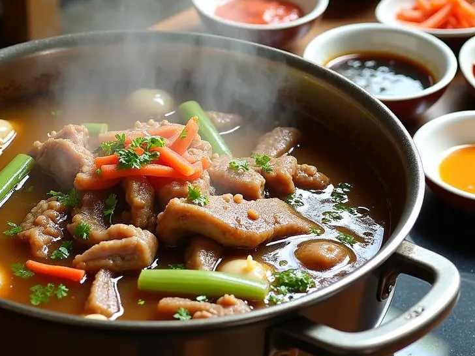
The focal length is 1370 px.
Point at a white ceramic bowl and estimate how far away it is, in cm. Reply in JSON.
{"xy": [391, 46], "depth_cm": 101.2}
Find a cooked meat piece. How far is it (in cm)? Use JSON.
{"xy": [231, 220], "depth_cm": 77.1}
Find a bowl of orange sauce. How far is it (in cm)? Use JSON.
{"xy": [260, 3], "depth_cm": 108.0}
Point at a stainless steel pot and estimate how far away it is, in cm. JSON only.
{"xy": [149, 352], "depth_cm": 65.6}
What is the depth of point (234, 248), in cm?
78.2
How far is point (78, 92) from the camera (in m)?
0.915
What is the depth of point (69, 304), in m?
0.756
